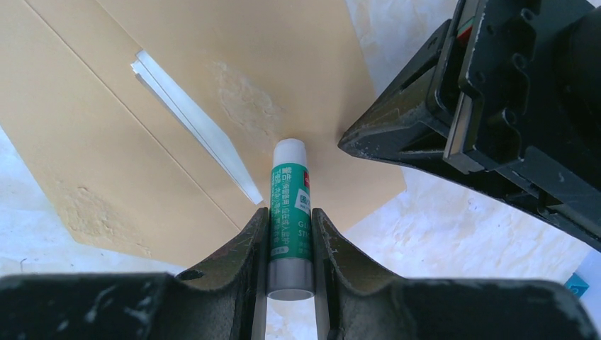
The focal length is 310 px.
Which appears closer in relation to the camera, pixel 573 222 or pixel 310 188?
pixel 573 222

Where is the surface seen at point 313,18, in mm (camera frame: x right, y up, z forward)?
(6, 72, 142)

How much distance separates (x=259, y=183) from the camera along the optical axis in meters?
0.172

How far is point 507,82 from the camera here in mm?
87

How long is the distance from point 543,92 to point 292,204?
0.301ft

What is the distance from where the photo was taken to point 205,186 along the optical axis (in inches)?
6.44

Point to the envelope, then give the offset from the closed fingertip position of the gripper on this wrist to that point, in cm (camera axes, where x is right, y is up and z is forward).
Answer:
(163, 43), offset (-5.3, 7.3, -2.4)

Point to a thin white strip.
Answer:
(191, 120)

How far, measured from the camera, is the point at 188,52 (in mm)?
130

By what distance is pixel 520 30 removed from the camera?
93 mm

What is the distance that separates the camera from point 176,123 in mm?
143

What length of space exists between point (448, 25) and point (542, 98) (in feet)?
0.164

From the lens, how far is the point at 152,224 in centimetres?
16.3

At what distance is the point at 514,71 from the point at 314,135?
0.102 meters

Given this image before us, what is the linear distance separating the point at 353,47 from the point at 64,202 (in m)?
0.159

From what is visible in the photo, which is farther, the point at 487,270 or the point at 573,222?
the point at 487,270

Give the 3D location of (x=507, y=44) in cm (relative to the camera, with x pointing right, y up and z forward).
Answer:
(6.3, 3.9, 9.2)

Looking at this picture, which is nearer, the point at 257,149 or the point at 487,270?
the point at 257,149

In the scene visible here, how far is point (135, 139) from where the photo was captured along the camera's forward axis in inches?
5.49
